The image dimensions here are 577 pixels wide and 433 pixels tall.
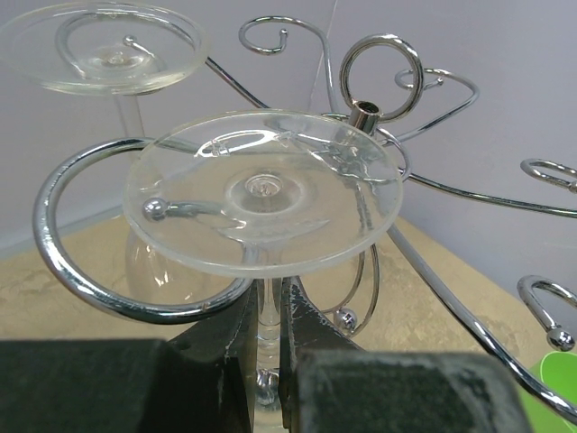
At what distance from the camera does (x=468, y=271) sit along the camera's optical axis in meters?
0.600

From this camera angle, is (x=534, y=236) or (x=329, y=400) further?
(x=534, y=236)

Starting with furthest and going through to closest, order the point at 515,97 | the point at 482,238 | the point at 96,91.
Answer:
1. the point at 482,238
2. the point at 515,97
3. the point at 96,91

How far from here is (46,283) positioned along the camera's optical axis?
41.8 cm

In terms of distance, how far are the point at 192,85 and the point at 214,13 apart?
10.3 centimetres

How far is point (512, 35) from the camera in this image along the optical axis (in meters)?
0.478

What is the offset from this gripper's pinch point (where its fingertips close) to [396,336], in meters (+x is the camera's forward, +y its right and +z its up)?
(0.323, 0.147, -0.133)

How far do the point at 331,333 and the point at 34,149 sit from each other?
1.540 feet

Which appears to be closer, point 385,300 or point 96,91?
point 96,91

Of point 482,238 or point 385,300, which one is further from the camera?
point 482,238

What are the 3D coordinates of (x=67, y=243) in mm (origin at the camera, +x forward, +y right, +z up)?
(467, -304, -32)

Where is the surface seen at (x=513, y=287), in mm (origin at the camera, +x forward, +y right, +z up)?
(605, 384, -118)

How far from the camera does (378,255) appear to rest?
577mm

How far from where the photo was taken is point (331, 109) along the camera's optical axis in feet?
2.421

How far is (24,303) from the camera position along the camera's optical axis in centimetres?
39.5

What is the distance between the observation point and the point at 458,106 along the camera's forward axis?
0.548 meters

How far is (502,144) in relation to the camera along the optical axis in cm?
53.6

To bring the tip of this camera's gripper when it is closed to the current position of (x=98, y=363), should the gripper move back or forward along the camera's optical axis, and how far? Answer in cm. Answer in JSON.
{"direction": "back", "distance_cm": 11.7}

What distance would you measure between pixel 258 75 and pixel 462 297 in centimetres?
50.3

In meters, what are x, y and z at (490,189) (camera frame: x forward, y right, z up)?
(0.572, 0.326, 0.049)

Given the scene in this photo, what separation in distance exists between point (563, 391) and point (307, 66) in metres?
0.636

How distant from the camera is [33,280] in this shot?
41.7 centimetres

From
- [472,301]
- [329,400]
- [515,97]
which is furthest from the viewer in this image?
[472,301]

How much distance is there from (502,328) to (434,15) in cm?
49.0

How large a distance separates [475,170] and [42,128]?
0.621m

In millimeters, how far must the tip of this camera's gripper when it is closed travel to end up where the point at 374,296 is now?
396

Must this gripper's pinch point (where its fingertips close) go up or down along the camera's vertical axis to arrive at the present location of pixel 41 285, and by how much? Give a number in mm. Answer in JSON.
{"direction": "down", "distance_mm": 54}
